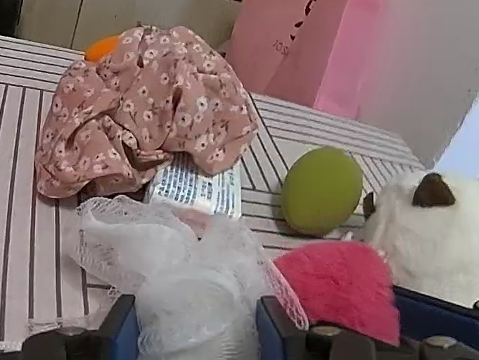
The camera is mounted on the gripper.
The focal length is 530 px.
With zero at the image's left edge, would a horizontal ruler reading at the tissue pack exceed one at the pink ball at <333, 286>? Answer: No.
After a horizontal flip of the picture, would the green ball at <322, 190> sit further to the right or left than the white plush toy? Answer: Right.
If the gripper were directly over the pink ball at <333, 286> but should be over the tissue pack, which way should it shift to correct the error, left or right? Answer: Left.
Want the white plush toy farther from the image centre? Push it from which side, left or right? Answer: Left.
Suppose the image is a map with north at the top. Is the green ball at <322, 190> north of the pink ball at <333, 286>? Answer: Yes.
